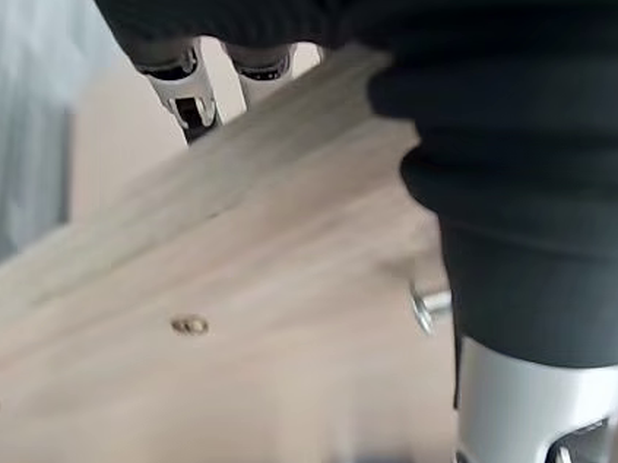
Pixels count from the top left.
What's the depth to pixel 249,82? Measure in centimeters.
12.8 cm.
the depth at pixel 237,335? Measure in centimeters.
It's 14.5 cm away.
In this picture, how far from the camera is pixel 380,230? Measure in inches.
I'd estimate 3.7 in.
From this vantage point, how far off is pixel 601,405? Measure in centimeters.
It's roughly 6.1 cm from the lens.
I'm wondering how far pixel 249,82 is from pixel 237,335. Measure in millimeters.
The distance is about 74 mm.
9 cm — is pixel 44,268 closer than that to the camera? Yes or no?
no
